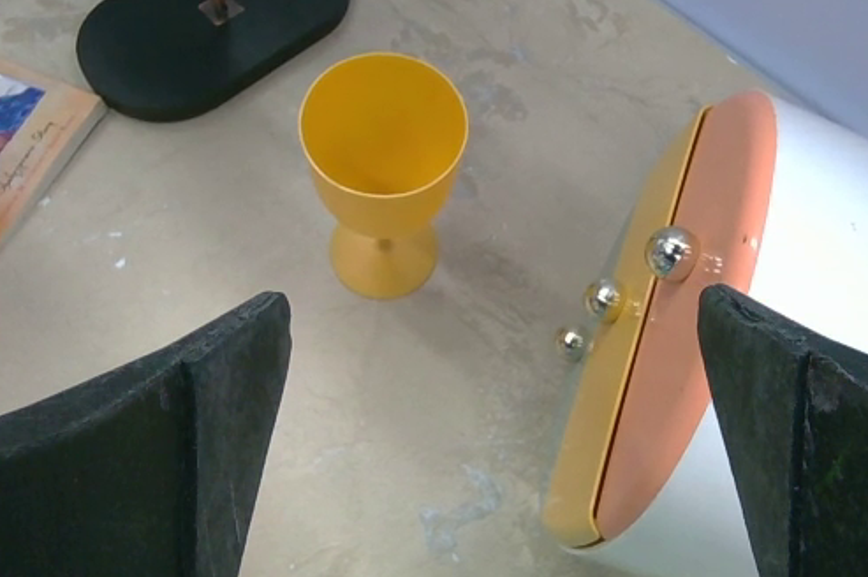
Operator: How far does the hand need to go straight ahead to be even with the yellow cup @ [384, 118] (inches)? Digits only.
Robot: 8.2
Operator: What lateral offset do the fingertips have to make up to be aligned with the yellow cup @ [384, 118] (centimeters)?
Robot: 5.9 to the left
